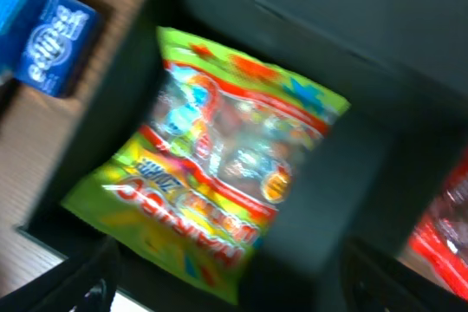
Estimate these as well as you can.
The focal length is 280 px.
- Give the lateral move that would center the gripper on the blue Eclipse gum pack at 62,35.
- It comes to 127 mm to the left.
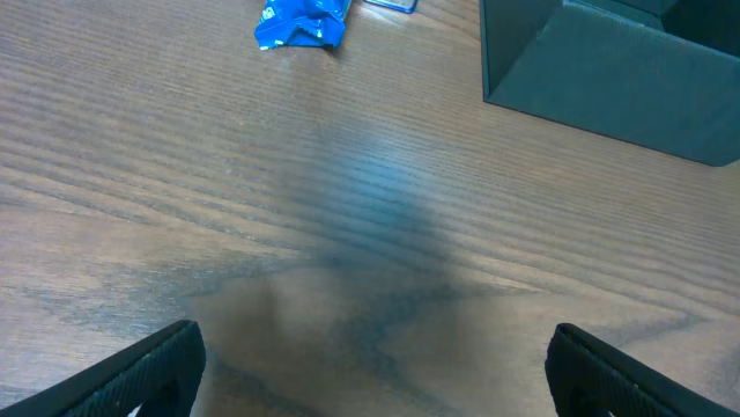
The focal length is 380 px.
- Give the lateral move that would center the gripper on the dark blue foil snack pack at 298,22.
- It comes to 45 mm to the left.
